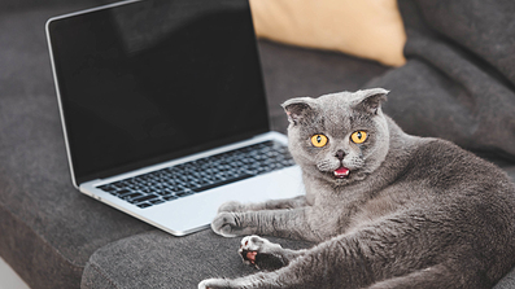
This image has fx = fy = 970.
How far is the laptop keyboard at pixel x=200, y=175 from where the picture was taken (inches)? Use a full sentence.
The distance between the lens and the laptop keyboard at pixel x=200, y=175 is 48.6 in.
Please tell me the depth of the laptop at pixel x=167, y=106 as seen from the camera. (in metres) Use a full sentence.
Measured from the camera, the laptop at pixel x=167, y=106 is 1.273 m away.
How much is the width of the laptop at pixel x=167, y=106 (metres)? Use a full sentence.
The breadth of the laptop at pixel x=167, y=106 is about 0.301 m.
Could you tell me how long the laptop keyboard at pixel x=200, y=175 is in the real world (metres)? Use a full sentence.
At full length, the laptop keyboard at pixel x=200, y=175 measures close to 0.241 m.
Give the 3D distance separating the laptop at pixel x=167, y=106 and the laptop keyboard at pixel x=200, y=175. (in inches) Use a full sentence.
Measured point to point, the laptop at pixel x=167, y=106 and the laptop keyboard at pixel x=200, y=175 are 4.3 in apart.
